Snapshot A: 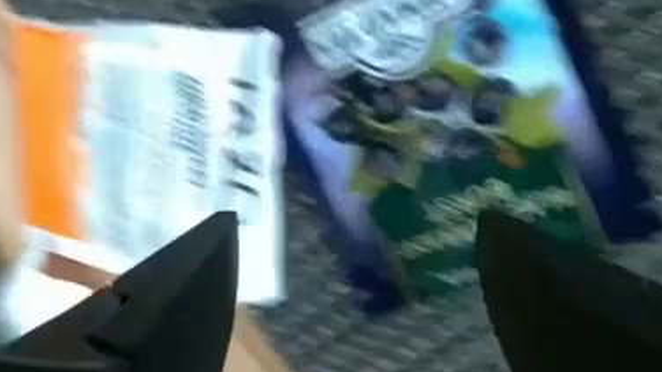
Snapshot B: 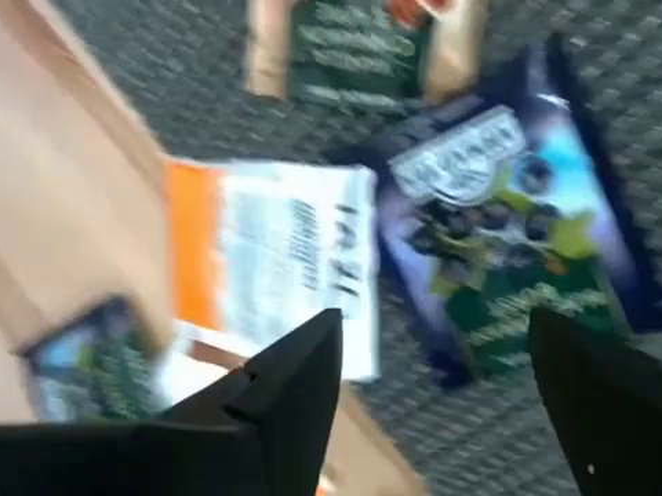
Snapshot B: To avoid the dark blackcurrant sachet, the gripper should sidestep left.
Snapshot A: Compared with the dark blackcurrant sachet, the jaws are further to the left in the image.
